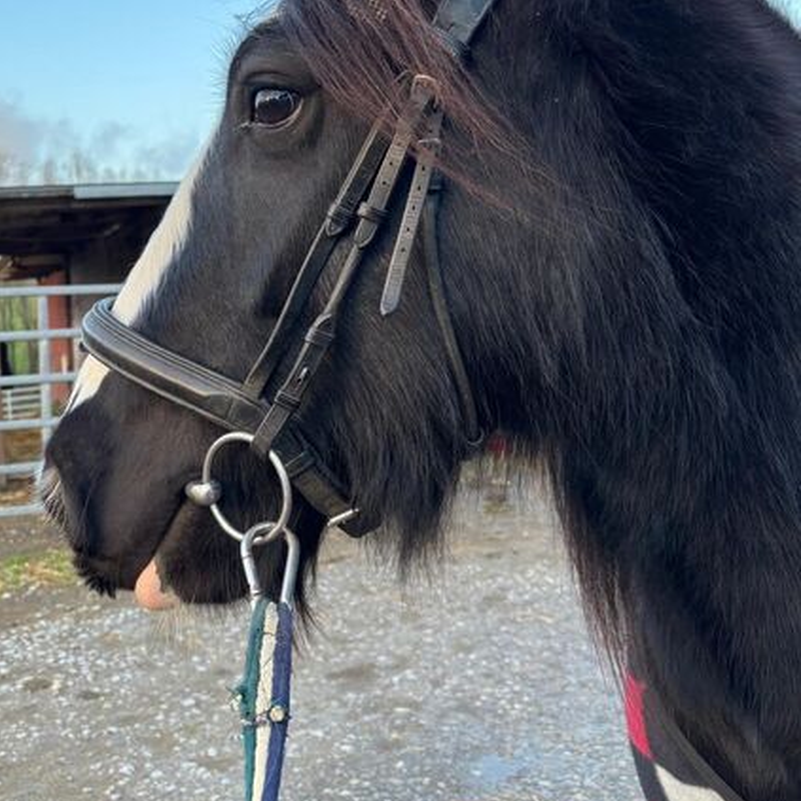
Operator: What is the distance between the camera and the bridle?
[1] 0.760 m
[2] 0.415 m
Robot: 1
Operator: Do you know how wide the metal clip is?
[1] 0.041 m
[2] 0.018 m
[3] 0.012 m
[4] 0.027 m
Robot: 1
Operator: Camera distance of the metal clip?
[1] 0.436 m
[2] 1.513 m
[3] 0.812 m
Robot: 3
